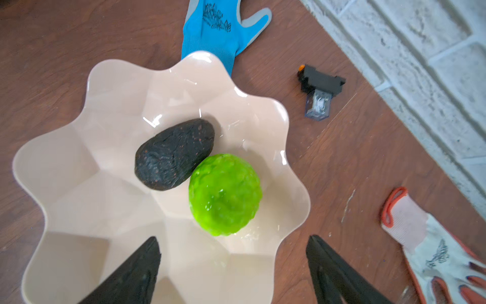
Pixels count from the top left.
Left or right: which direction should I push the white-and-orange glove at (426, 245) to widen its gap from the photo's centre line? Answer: right
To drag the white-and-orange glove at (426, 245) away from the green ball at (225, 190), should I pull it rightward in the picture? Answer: yes
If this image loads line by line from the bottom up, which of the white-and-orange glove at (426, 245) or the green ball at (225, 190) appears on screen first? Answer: the white-and-orange glove
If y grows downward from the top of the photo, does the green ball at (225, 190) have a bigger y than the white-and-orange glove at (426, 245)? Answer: no
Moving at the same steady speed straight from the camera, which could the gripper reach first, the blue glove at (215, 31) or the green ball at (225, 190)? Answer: the green ball
